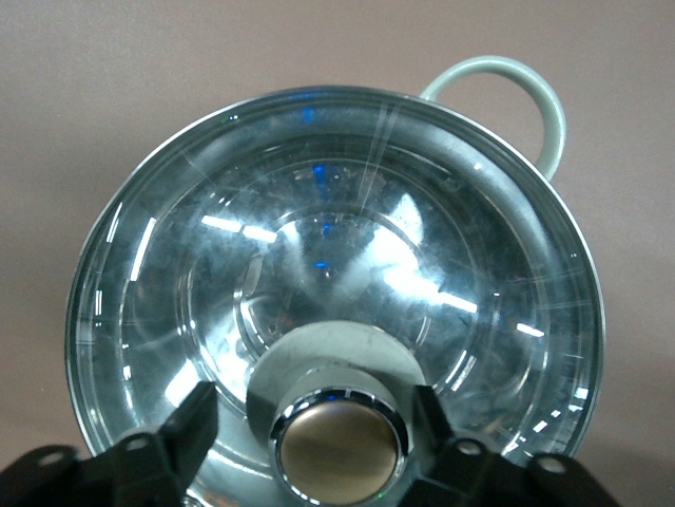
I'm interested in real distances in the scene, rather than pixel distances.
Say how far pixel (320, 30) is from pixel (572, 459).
Straight line: 0.283 m.
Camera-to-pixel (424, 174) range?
Roughly 0.193 m from the viewpoint.
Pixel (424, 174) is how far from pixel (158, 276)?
Estimated: 0.136 m.
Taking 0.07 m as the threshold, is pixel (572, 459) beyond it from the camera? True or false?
True
